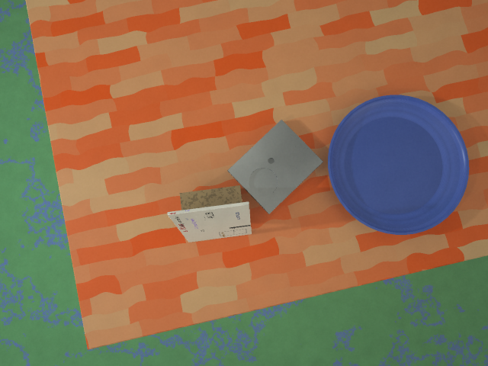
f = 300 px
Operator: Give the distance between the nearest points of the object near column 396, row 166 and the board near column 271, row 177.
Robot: 7 millimeters
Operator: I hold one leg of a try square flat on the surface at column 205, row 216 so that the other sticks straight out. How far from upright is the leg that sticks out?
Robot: 67°
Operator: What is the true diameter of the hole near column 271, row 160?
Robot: 10 millimeters
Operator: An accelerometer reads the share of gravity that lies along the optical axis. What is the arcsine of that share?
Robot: 85°
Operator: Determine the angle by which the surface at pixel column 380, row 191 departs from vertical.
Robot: 90°
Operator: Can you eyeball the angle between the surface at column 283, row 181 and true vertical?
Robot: 90°
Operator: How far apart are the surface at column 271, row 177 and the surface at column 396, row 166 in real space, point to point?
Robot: 199 millimeters
